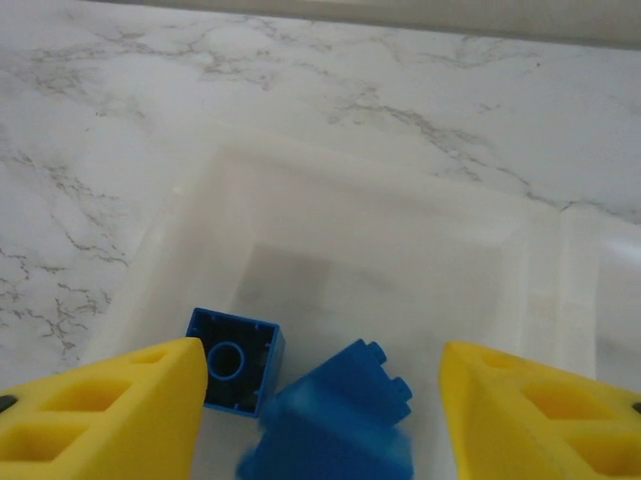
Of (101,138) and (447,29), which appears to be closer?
(101,138)

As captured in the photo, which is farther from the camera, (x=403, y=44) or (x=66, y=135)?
(x=403, y=44)

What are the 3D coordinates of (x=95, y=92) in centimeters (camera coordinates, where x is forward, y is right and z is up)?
(24.2, -13.9, 9.1)

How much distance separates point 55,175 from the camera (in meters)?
0.217

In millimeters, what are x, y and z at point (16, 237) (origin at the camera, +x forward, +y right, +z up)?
(201, -157, 0)

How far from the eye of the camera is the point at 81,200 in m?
0.210

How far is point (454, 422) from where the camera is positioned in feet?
0.285

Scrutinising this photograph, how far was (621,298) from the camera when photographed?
0.467 ft

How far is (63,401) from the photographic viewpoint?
68 millimetres

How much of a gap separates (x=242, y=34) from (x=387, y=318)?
211 mm

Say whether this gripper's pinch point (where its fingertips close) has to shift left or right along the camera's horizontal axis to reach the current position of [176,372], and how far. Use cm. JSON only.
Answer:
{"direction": "left", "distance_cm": 3.0}

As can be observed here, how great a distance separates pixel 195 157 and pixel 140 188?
0.103 metres

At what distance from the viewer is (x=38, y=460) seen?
62 millimetres

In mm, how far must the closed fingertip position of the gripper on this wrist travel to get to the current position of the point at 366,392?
52

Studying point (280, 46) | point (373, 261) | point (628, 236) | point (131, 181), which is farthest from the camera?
point (280, 46)

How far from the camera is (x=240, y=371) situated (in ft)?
0.443

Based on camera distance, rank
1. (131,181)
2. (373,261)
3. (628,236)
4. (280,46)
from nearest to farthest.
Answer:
1. (628,236)
2. (373,261)
3. (131,181)
4. (280,46)

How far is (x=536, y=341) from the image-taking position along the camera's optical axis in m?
0.106

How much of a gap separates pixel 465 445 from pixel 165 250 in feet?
0.303

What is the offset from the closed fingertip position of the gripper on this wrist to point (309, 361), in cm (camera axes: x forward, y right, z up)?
(8.2, -0.5, -2.6)

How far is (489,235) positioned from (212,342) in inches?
4.03

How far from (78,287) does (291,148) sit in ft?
0.446

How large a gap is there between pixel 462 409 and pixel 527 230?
6.3cm

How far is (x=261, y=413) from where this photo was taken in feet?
0.430

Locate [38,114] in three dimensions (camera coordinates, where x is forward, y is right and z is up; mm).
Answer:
(234, -170, 75)

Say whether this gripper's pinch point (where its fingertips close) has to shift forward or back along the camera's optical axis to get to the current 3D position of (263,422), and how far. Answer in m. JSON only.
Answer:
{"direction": "forward", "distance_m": 0.033}
